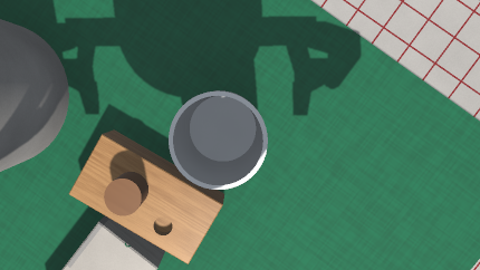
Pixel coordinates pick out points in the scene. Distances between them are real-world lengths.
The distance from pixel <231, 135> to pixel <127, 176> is 6.8 cm.
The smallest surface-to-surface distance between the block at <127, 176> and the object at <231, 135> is 1.2 cm.
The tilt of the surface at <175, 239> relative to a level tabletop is 1°.
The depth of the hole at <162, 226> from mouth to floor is 0.6 cm.
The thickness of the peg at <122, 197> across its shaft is 2.0 cm.
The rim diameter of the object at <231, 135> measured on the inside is 4.2 cm.
